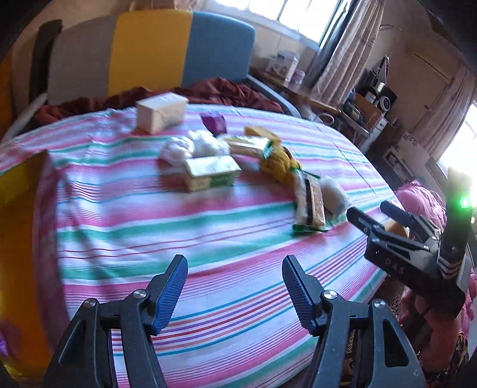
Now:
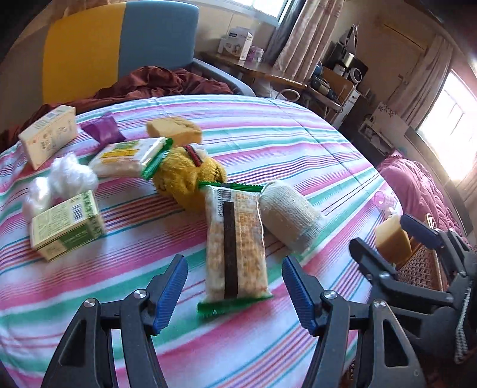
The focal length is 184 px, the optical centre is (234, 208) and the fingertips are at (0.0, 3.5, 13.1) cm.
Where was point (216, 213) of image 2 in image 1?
[302, 182]
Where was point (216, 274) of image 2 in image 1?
[304, 209]
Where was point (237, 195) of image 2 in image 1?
[310, 177]
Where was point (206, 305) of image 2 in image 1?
[297, 225]
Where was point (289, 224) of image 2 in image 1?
[334, 197]
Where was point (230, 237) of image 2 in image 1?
[308, 195]
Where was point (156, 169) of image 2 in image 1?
[269, 155]
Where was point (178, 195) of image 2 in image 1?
[280, 172]
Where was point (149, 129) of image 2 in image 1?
[247, 130]
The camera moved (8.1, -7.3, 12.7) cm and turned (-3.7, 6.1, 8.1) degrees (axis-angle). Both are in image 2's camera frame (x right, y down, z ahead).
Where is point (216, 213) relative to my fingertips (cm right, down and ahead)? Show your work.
Same point in image 1: (302, 182)
Lens distortion: too large to triangulate
Depth by eye: about 14.3 cm
Right of the camera = (x - centre x) * depth / focal length = (216 - 234) * 14.3 / 184 = -1.4 cm
Down from the camera = (y - centre y) * depth / focal length = (213 - 208) * 14.3 / 184 = 0.4 cm
Offset = (right, down, depth) - fingertips = (-1.4, 0.4, 14.3) - (0.0, 3.5, 13.1) = (-1.4, -3.1, 1.2) cm
Is that point where the fingertips would close? no
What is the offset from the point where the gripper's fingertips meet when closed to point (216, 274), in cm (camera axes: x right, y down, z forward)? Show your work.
Same point in image 1: (304, 209)
Lens distortion: small
With the camera's turn undone = (304, 209) rotated by (3.7, -6.1, -8.1) degrees = (281, 189)
Shift in y = 189 - 274 = -85 px
Pixels from centre = 189 - 208 = -19 px
Depth = (focal length * move down - pixels from centre * move ahead) / shift = (184 * (-7.3) - (-19) * 12.7) / (-85) = (-1343.2 - (-241.3)) / (-85) = -1101.9 / (-85) = 13.0 cm
Right of the camera: about -1.3 cm
Down from the camera: about 4.9 cm
Offset = (right, down, depth) - fingertips = (-1.3, 4.9, 13.0) - (0.0, 3.5, 13.1) = (-1.3, 1.4, -0.1) cm
Is that point where the fingertips would close? maybe
